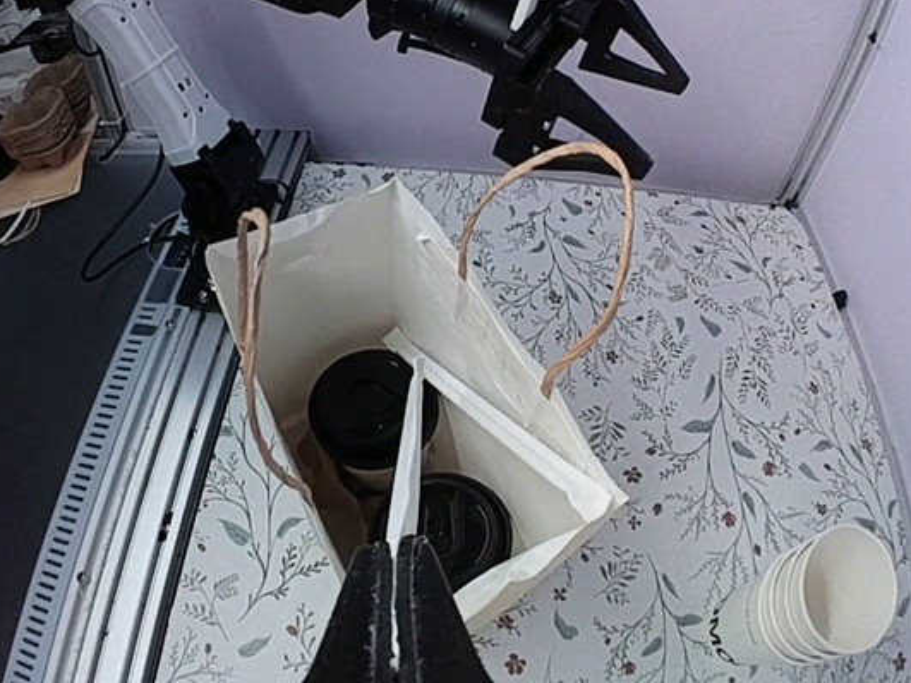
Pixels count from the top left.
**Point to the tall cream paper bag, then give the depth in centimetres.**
[496, 364], 28.6 cm

